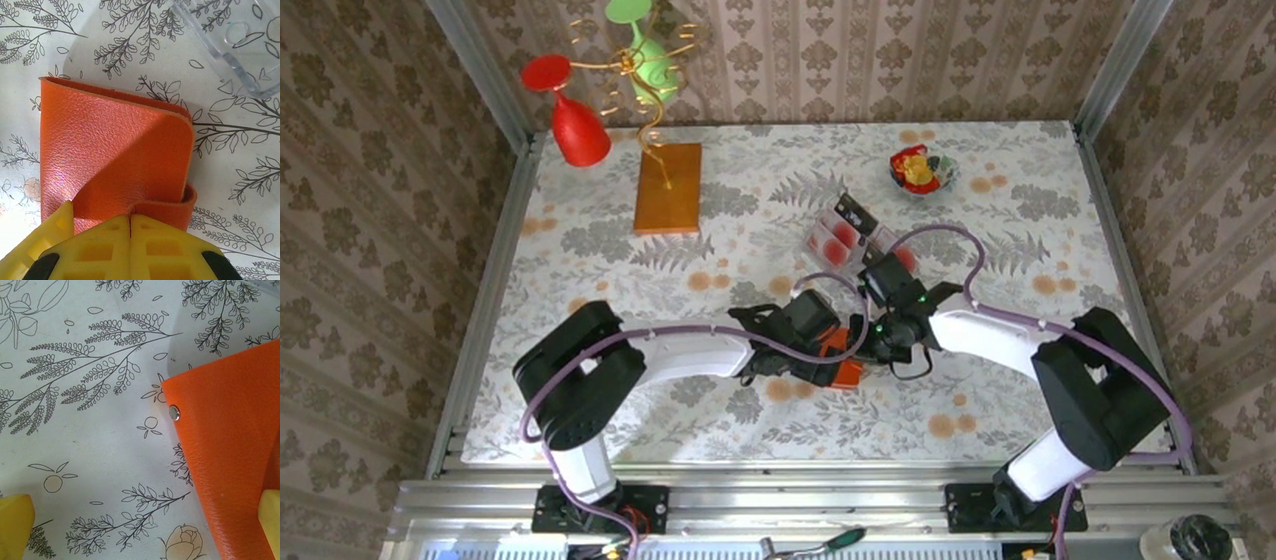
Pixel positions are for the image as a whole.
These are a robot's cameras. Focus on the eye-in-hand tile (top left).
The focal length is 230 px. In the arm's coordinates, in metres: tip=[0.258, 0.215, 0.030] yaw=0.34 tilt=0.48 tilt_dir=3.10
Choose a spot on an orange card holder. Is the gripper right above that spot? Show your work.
Orange card holder: pixel (113, 150)
Going straight down, the gripper lands at: (147, 202)
Error right in the image ≈ -0.009 m
Error up in the image ≈ 0.030 m
Image right, in the arm's axes = (cos(yaw), sin(yaw)) = (cos(0.34), sin(0.34)) = (0.943, 0.333)
Image up, in the arm's axes = (-sin(yaw), cos(yaw)) = (-0.333, 0.943)
Move = error right × image right + error up × image up = -0.009 × (0.943, 0.333) + 0.030 × (-0.333, 0.943) = (-0.018, 0.025) m
New position = tip + move = (0.258, 0.215) + (-0.018, 0.025) = (0.240, 0.240) m
Distance to move = √((-0.018)² + 0.025²) = 0.031 m
Lined up (within 0.02 m)? 0.031 ≥ 0.02, so no
